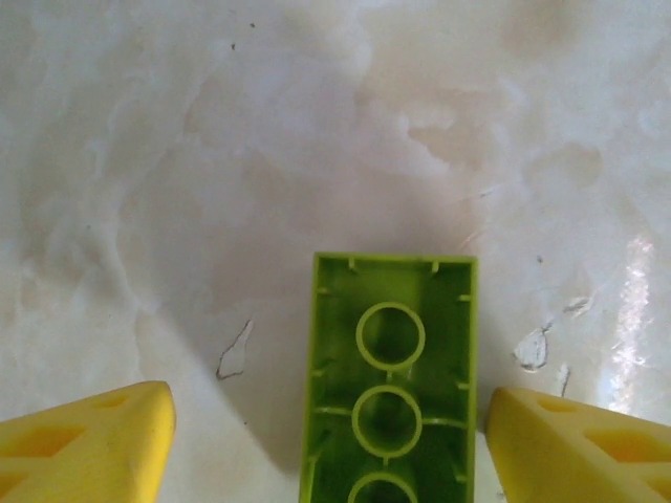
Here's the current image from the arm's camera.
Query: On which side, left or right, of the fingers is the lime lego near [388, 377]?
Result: right
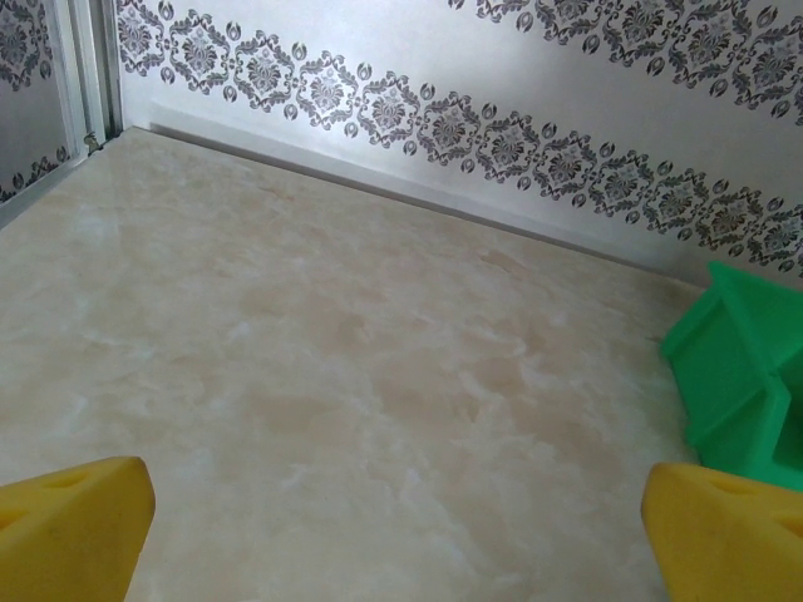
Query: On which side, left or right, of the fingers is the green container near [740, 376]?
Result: right
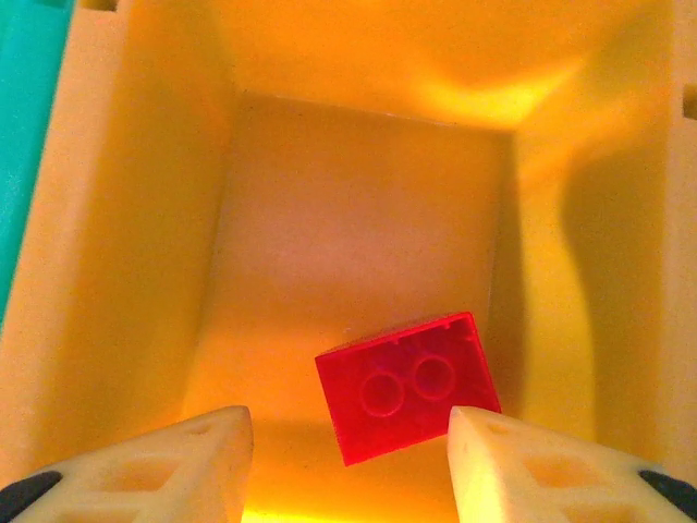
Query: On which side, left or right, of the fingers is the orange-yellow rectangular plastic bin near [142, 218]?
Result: left
